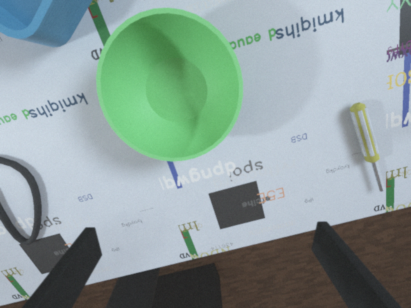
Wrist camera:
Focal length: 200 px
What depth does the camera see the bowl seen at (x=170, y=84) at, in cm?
The depth is 17.5 cm.
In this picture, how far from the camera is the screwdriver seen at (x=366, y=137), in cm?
Around 18.6 cm.
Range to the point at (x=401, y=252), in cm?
Roughly 146.4 cm from the viewpoint.
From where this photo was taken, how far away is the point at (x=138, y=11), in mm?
Roughly 161 mm.
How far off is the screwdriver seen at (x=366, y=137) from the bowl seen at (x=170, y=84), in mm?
Approximately 186 mm.
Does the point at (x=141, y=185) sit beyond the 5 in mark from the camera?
yep
